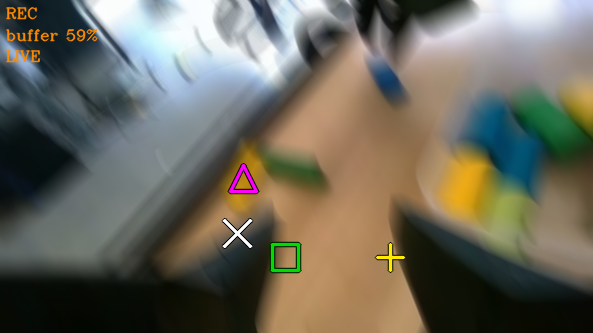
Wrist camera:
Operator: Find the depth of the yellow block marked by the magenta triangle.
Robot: 35.6 centimetres
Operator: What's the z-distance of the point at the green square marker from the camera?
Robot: 29.0 centimetres
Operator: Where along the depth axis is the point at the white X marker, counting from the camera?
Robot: 8.0 centimetres
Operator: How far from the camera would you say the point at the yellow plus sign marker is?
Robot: 25.5 centimetres
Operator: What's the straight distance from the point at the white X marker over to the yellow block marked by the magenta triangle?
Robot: 28.1 centimetres
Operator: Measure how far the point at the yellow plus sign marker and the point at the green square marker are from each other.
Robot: 9.9 centimetres
